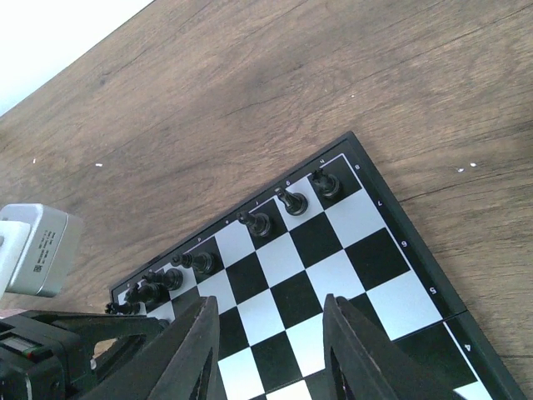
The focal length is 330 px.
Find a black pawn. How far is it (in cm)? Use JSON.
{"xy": [258, 222], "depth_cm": 24.8}
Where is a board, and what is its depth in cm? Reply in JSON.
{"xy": [354, 247], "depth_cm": 22.1}
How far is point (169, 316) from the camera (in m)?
0.283
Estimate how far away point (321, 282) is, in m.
0.226
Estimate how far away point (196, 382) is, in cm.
7.8
